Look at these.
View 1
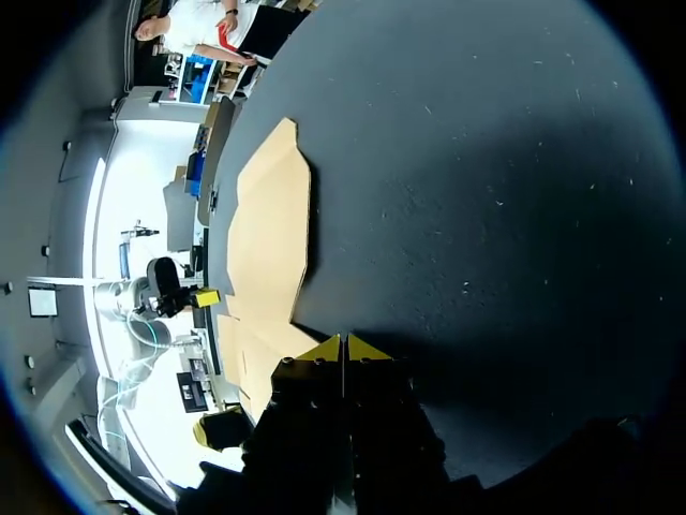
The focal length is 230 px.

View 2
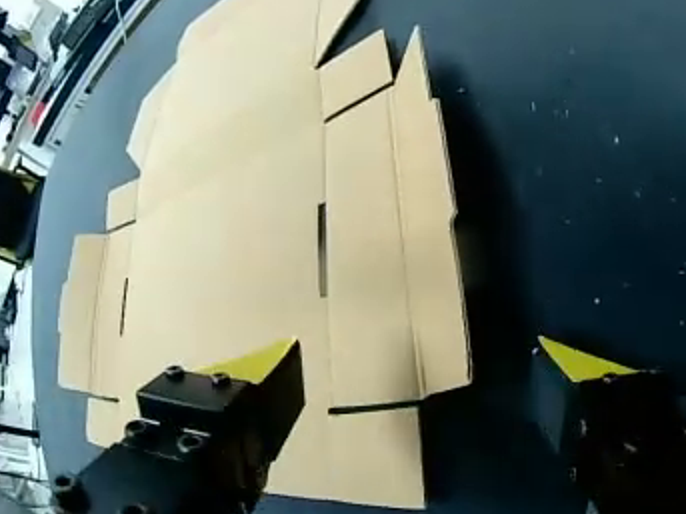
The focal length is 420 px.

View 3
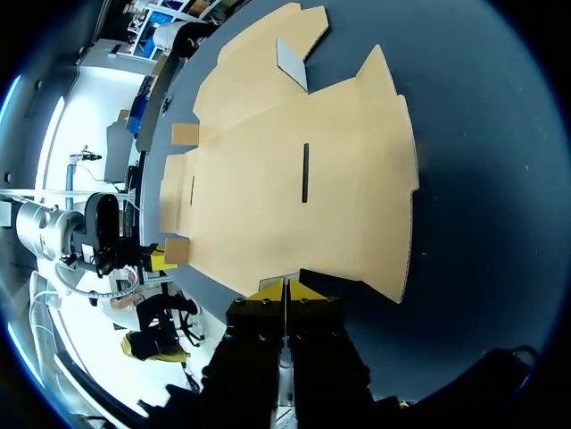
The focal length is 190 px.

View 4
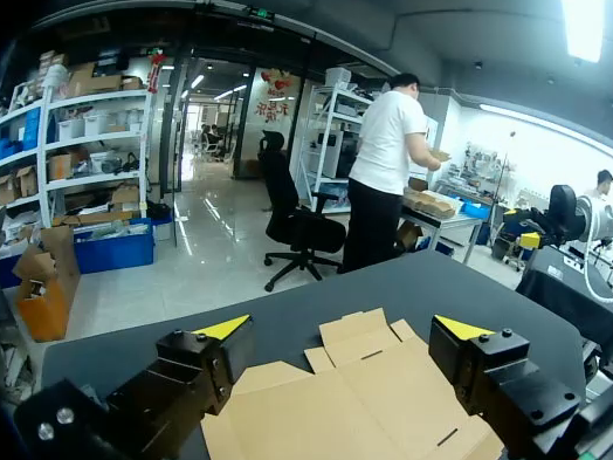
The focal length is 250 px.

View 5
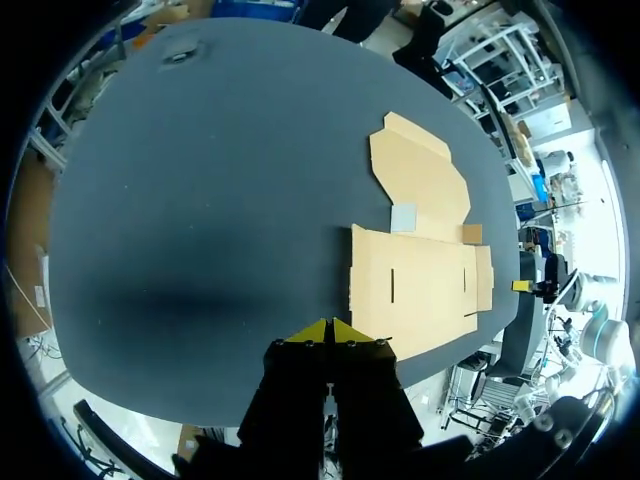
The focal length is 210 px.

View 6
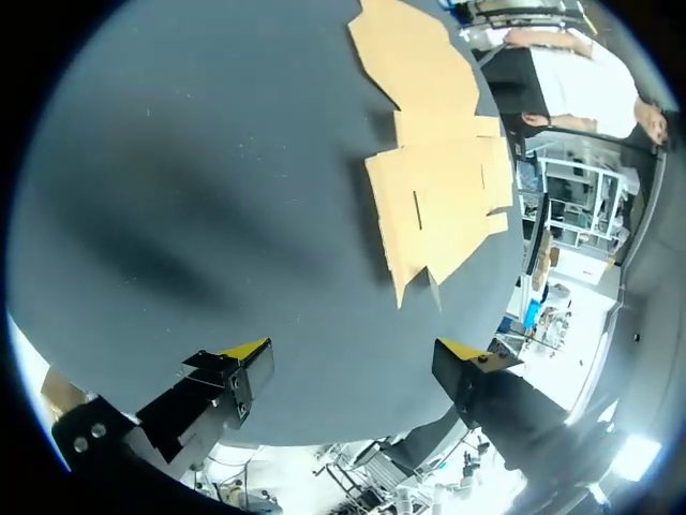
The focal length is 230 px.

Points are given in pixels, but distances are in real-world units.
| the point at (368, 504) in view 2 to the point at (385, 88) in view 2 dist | 18.1 cm |
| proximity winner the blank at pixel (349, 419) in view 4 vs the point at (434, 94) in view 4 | the blank at pixel (349, 419) in view 4 |
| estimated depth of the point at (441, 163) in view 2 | 14.1 cm |
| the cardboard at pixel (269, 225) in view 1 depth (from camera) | 19.1 cm |
